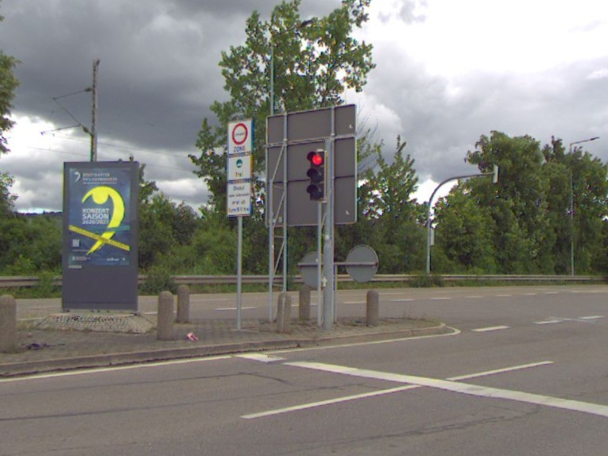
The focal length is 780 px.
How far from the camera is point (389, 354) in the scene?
11.5 metres

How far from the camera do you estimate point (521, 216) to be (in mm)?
57873

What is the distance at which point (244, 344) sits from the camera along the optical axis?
1202 centimetres

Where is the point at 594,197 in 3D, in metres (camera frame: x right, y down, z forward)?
(24.78, -2.50, 69.45)

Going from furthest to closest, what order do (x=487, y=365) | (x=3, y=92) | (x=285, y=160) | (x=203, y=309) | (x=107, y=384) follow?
(x=3, y=92)
(x=203, y=309)
(x=285, y=160)
(x=487, y=365)
(x=107, y=384)

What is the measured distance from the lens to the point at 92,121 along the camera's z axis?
1369 inches

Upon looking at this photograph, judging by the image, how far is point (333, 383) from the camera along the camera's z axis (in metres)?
8.82

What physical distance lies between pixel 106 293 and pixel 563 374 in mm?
7921

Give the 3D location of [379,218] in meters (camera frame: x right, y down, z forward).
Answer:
(4.43, -0.56, 47.19)

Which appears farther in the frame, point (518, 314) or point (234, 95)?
point (234, 95)

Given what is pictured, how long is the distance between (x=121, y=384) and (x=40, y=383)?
2.92ft

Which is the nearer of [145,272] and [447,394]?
[447,394]

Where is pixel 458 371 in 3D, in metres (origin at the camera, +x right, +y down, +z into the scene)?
(1.95, 1.76, 10.06)

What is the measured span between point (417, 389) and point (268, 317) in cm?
747

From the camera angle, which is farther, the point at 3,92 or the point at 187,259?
the point at 187,259

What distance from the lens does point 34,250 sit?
85.4 feet

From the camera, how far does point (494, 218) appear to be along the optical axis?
5604 cm

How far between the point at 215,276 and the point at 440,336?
1784cm

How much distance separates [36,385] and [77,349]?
1761 mm

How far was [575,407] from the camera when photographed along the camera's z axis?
8003 mm

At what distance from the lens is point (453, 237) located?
5183 centimetres

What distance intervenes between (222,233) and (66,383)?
25473 mm

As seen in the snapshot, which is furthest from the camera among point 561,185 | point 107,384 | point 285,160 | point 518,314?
point 561,185
